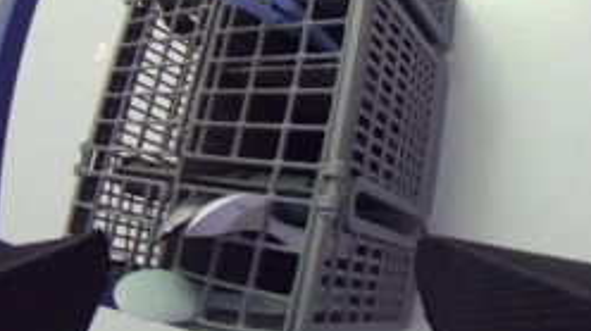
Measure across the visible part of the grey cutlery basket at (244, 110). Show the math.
Physical span: about 17.4 cm
Edges: (113, 66), (441, 113)
Span in the image = sqrt((441 - 113)^2 + (113 - 66)^2) = 331 px
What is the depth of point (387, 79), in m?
0.228
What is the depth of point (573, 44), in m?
0.259
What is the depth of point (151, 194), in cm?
23.2
